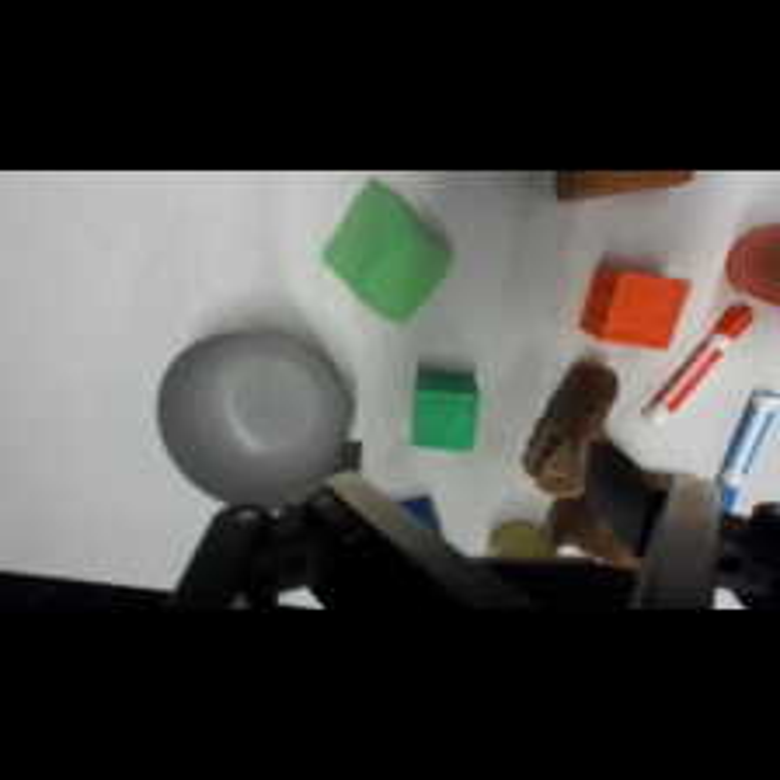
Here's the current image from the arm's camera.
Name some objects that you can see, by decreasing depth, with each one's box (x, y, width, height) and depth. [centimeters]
blue cube block: [400, 498, 42, 38]; 45.6 cm
gray bowl: [157, 334, 191, 174]; 44.4 cm
yellow round object: [491, 522, 66, 39]; 43.8 cm
blue marker: [721, 390, 59, 122]; 40.4 cm
brown stuffed toy: [522, 366, 98, 132]; 38.0 cm
green cube block: [411, 373, 70, 80]; 37.1 cm
red marker: [644, 306, 112, 119]; 36.5 cm
green cube block: [324, 181, 129, 139]; 33.8 cm
orange cube block: [582, 268, 107, 84]; 33.2 cm

